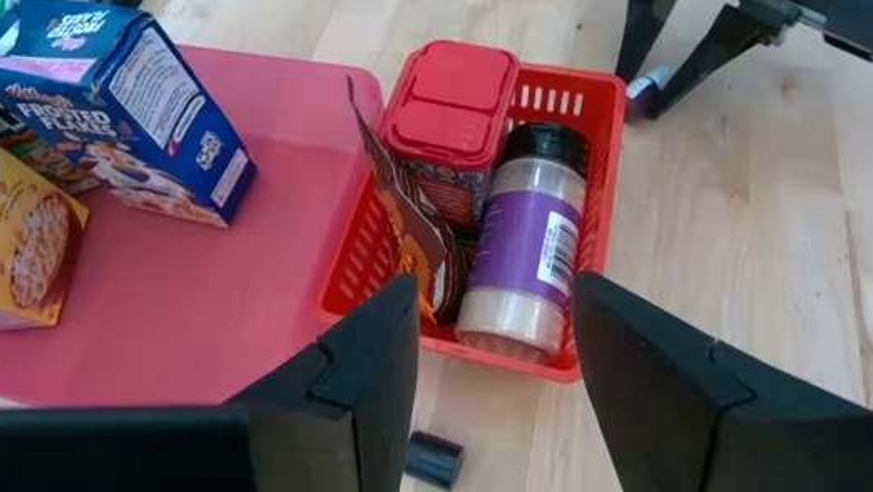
**In the wrist cam view, is the red-lidded jar seen at (x=449, y=116) up or down from where the gripper points, and by how much? Reply in plain English.**
Just 0.8 cm up.

**Quick sanity check: is the flat red tray seen at (x=221, y=275) closer than 50 cm to the end effector tips? Answer yes or no.**
yes

**Looking down from my wrist, is the purple-labelled bottle seen at (x=524, y=243) off to my left? Answer yes or no.**
no

**To center the gripper's aim on the blue carton seen at (x=121, y=97), which vertical direction in the camera picture? Reply in plain English.**
Looks like up.

**Measure how far the red basket seen at (x=571, y=109) is from the gripper's fingertips. Reply in plain English.**
About 19.4 cm.

